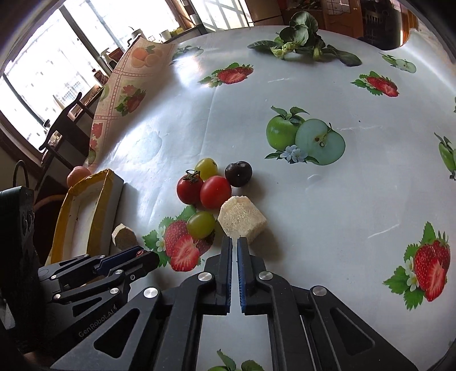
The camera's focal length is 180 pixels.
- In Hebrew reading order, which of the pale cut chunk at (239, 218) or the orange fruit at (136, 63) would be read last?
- the orange fruit
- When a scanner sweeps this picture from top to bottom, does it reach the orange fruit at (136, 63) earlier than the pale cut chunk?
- yes
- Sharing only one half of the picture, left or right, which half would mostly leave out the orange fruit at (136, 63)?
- right
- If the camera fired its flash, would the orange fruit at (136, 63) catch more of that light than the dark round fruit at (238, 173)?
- no
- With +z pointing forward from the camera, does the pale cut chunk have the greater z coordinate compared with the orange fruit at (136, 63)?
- no
